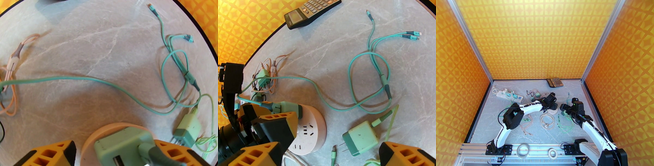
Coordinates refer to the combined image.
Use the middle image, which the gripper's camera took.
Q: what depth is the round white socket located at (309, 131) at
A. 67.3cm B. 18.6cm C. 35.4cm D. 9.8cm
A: B
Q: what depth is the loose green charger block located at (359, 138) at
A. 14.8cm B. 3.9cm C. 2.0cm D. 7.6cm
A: A
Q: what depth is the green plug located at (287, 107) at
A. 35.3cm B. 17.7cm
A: B
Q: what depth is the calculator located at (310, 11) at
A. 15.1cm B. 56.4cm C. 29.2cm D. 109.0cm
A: C
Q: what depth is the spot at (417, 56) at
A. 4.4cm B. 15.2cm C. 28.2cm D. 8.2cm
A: B
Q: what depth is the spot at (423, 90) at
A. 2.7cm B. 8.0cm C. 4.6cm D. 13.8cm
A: D
